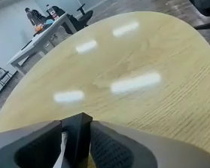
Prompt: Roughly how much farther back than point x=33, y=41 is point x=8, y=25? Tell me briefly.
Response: Taking point x=33, y=41 as the reference, point x=8, y=25 is farther away by 97.5 inches.

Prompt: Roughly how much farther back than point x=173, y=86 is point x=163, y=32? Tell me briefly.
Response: Taking point x=173, y=86 as the reference, point x=163, y=32 is farther away by 2.6 inches.

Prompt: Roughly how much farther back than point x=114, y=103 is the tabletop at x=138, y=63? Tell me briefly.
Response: Taking point x=114, y=103 as the reference, the tabletop at x=138, y=63 is farther away by 1.1 inches.

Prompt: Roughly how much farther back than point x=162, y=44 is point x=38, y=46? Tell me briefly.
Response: Taking point x=162, y=44 as the reference, point x=38, y=46 is farther away by 23.9 inches.

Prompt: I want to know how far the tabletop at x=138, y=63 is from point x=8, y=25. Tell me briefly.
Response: The Euclidean distance from the tabletop at x=138, y=63 to point x=8, y=25 measures 225.9 inches.

